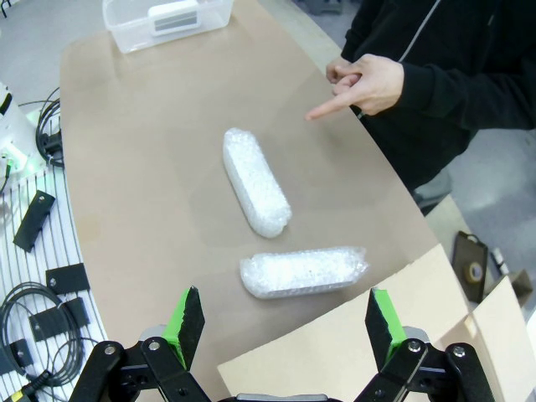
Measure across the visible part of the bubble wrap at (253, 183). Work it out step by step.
Actual size ≈ 17.8 cm
Endpoints: (228, 132), (279, 234)
Apparent size = √((279 − 228)² + (234 − 132)²) = 114 px
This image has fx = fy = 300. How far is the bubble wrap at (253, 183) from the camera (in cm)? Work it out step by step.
Distance from the camera = focal length × actual size ÷ apparent size = 300 × 17.8 ÷ 114 = 46.8 cm
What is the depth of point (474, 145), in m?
1.856
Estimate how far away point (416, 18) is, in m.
0.444
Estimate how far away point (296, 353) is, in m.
0.311
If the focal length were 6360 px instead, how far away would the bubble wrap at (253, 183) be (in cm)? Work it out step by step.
Distance from the camera = focal length × actual size ÷ apparent size = 6360 × 17.8 ÷ 114 = 993.1 cm
